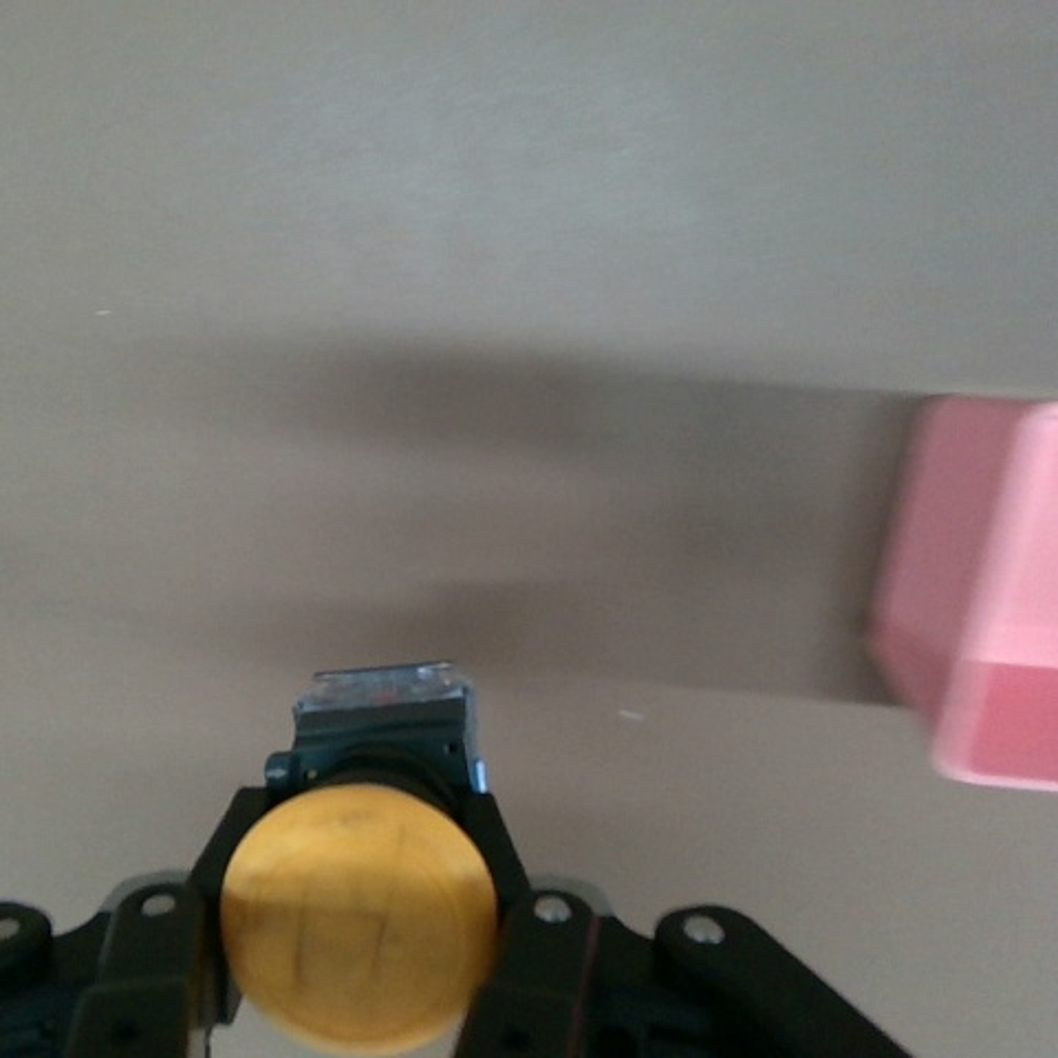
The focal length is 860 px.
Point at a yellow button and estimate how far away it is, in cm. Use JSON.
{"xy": [358, 891], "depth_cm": 11.8}
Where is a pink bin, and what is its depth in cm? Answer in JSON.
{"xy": [959, 633], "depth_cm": 24.1}
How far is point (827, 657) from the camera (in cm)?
30.5
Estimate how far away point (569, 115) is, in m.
0.261
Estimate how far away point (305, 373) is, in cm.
28.9
